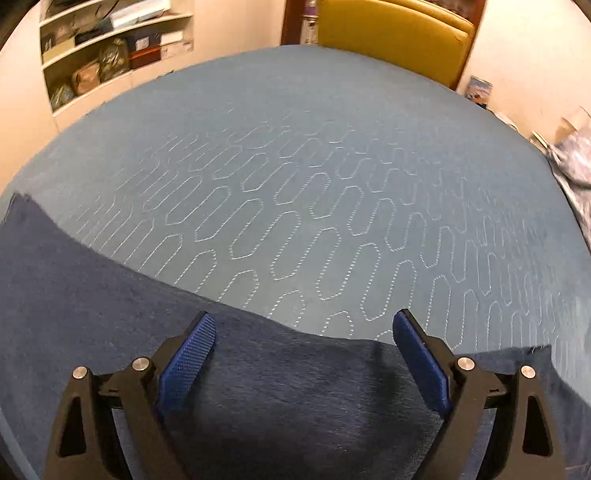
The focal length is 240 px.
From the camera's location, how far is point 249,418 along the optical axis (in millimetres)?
104

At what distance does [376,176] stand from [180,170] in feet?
0.72

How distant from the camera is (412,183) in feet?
0.86

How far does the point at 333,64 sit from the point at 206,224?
791mm

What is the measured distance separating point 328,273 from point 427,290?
0.09 meters

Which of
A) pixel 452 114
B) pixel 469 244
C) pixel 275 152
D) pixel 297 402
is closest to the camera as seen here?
pixel 297 402

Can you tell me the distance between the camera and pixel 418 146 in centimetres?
33.1

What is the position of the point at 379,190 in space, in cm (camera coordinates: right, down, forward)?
(8.9, -5.3, 24.4)

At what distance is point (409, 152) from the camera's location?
31.0 centimetres

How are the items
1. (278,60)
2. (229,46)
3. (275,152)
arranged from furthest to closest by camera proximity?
(229,46) → (278,60) → (275,152)

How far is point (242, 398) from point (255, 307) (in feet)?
0.20

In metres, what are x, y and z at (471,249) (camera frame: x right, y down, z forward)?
(0.187, 0.008, 0.209)

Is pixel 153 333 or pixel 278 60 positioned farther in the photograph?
pixel 278 60

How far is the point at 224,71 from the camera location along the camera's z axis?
1.669 ft

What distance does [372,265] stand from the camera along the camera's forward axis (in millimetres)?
185

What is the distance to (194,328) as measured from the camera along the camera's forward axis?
10.1cm

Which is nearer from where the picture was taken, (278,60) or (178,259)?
(178,259)

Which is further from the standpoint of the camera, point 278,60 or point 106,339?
point 278,60

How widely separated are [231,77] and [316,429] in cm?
64.1

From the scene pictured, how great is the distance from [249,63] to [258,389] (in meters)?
0.78

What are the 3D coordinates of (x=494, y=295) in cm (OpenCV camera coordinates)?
(19.6, 5.3, 17.6)

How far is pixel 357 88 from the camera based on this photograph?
49.2cm

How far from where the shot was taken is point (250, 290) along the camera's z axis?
0.538 ft
